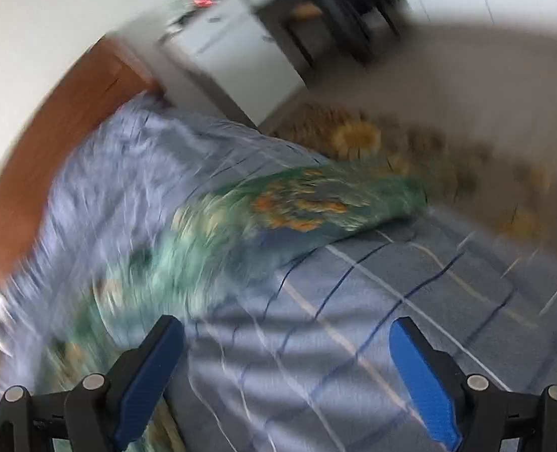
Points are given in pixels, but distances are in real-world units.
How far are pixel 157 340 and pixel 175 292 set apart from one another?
0.26 metres

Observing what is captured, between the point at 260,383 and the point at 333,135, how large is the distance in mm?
1158

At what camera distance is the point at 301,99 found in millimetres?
1637

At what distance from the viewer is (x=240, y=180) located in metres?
0.44

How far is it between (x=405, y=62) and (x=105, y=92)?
1.64 metres

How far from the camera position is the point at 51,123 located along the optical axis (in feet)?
4.53

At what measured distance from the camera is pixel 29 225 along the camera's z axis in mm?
1459

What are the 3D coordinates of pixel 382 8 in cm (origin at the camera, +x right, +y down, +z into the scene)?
(58.4, -124.2, 136.6)

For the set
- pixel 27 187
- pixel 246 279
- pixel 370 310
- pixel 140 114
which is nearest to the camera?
pixel 370 310

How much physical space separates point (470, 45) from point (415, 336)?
1.63m

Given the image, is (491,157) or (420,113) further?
(420,113)

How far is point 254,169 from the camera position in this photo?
1.492 feet

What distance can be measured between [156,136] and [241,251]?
0.91 m

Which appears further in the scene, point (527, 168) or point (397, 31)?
point (397, 31)

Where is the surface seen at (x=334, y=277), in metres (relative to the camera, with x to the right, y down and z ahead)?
(0.046, 0.042, 0.248)

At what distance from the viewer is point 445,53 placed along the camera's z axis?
1179 mm

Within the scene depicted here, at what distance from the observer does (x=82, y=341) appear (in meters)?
0.44

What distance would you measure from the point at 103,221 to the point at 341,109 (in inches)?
43.13

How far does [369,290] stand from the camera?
0.22 meters

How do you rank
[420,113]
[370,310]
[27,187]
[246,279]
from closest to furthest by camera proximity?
[370,310]
[246,279]
[420,113]
[27,187]

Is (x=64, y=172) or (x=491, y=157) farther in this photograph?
(x=64, y=172)

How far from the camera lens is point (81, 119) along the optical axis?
145.5 centimetres

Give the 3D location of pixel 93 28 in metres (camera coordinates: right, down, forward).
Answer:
(-1.123, -1.205, 1.339)
